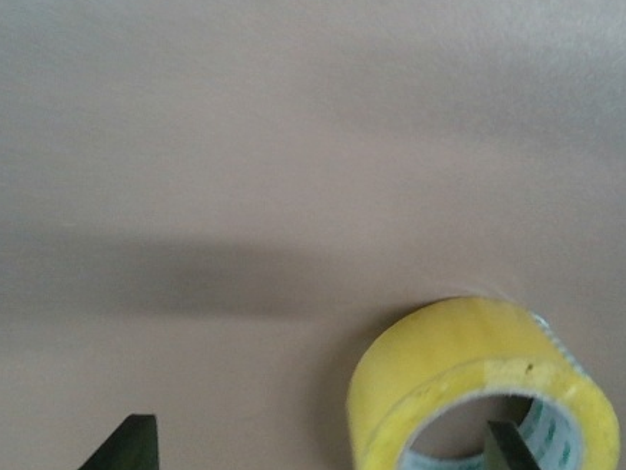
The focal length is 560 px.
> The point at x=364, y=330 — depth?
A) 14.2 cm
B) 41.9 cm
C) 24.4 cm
C)
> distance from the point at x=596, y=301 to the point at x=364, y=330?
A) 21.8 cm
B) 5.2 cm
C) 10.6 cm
C)
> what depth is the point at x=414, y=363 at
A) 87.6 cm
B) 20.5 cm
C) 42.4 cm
B)
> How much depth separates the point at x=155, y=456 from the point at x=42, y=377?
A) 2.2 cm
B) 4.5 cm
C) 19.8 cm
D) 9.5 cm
D)
